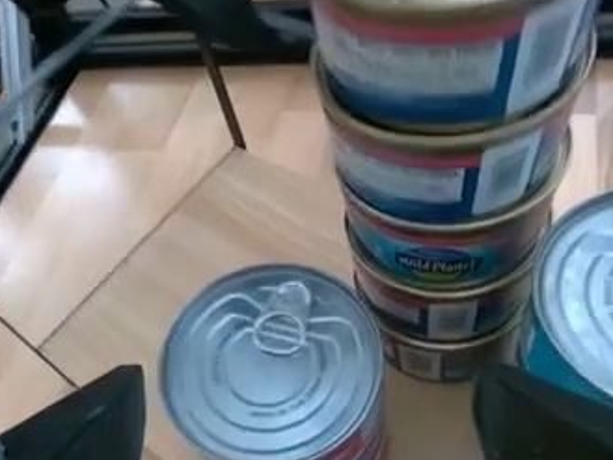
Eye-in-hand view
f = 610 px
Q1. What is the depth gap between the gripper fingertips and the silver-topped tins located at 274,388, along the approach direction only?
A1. 10.1 cm

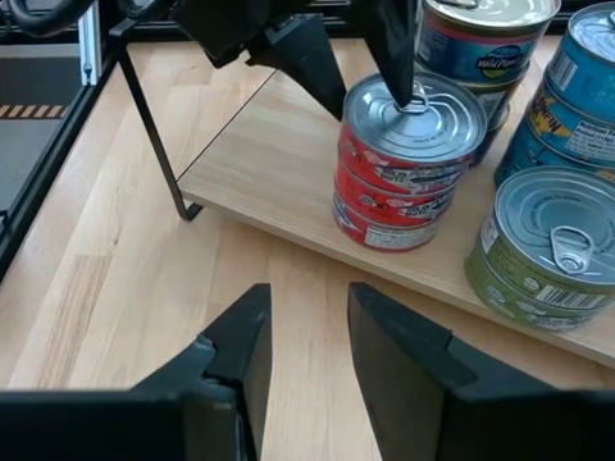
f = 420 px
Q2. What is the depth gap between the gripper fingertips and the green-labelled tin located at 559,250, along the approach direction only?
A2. 11.3 cm

